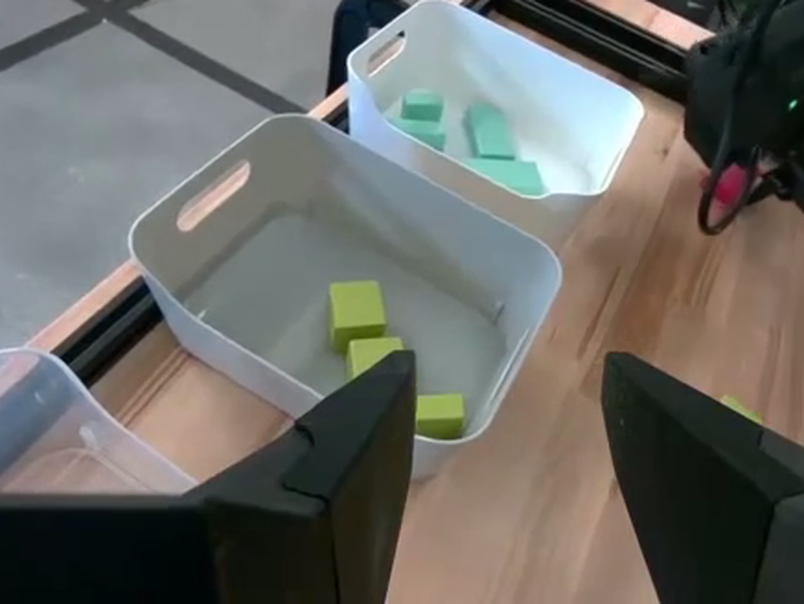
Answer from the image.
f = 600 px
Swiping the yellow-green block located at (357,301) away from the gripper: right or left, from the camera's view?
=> left
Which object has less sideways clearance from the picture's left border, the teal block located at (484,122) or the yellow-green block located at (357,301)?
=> the yellow-green block
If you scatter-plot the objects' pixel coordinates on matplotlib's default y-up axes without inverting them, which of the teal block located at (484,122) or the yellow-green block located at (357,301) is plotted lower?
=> the teal block
